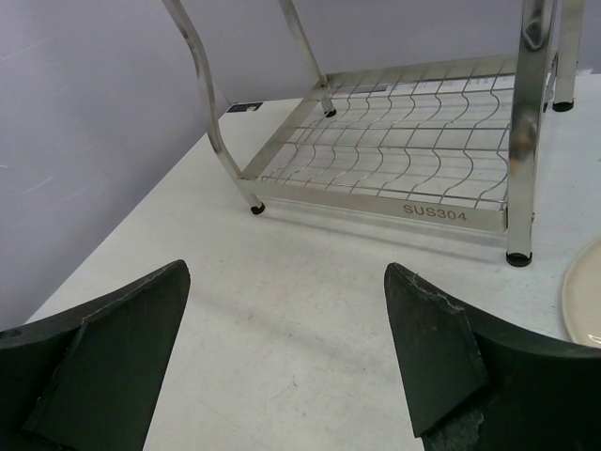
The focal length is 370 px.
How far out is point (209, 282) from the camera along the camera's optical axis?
21.09 inches

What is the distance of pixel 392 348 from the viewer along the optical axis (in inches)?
14.29

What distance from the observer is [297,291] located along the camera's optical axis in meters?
0.461

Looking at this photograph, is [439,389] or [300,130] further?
[300,130]

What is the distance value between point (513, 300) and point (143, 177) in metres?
0.782

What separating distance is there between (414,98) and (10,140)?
0.717 meters

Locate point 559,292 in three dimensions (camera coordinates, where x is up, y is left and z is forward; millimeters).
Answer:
(-57, -239, 336)

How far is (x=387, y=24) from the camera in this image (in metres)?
0.622

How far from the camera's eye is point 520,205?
0.316 metres

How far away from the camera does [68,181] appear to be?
0.729 m

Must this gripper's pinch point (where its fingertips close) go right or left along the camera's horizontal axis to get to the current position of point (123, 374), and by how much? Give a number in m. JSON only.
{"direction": "left", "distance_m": 0.041}

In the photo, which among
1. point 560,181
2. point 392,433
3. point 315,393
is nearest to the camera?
point 392,433

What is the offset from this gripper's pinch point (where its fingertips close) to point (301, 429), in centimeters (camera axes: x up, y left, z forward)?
(-17.1, -0.7, 19.5)

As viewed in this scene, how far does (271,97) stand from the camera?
890 mm

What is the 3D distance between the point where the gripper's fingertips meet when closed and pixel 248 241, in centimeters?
42.1

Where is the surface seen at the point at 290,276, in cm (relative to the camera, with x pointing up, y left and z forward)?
(-6.0, 1.3, 48.2)

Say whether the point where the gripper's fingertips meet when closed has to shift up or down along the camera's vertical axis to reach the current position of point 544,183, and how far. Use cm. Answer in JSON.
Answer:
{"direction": "up", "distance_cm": 7.1}

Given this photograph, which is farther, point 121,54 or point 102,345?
point 121,54

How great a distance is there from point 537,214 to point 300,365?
0.305 m

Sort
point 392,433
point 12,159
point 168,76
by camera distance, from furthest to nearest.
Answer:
point 168,76 → point 12,159 → point 392,433

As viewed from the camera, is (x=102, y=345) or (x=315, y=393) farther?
(x=315, y=393)

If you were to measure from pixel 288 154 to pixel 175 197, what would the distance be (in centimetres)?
25.5

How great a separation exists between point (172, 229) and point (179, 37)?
0.492 metres

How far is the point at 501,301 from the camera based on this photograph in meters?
0.351

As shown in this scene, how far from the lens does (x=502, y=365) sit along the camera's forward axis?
0.064 meters

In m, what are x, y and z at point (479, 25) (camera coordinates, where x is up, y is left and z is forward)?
(0.312, -0.271, 0.553)

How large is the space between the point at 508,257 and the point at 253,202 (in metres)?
0.368
